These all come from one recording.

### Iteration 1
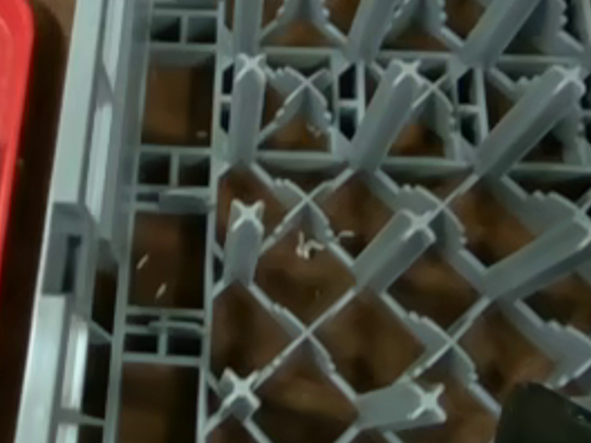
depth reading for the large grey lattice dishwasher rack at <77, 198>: 216 mm
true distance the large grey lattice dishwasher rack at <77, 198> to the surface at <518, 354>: 195 mm
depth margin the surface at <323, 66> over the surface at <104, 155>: 79 mm

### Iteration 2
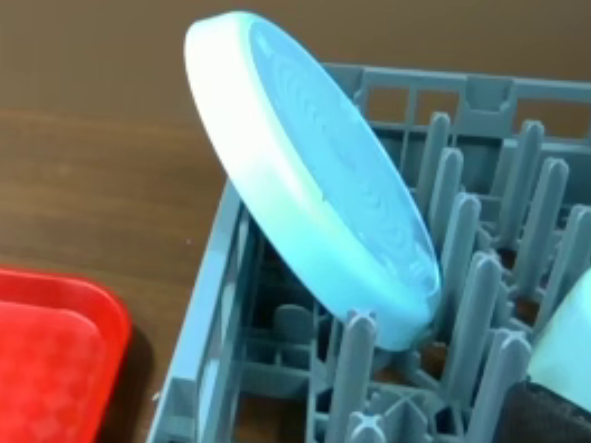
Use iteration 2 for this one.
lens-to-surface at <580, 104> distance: 520 mm
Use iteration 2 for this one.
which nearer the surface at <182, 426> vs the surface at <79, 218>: the surface at <182, 426>
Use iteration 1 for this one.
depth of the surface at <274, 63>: 335 mm
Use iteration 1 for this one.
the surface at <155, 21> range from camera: 332 mm
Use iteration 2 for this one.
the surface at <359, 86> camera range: 505 mm
